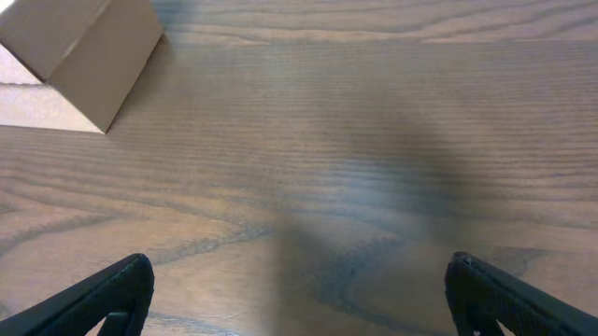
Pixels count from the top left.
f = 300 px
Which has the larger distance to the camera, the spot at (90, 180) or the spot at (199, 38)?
The spot at (199, 38) is farther.
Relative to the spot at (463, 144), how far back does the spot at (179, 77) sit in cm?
Something like 6.5cm.
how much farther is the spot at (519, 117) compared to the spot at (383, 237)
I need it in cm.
Depth difference is 3.1cm.
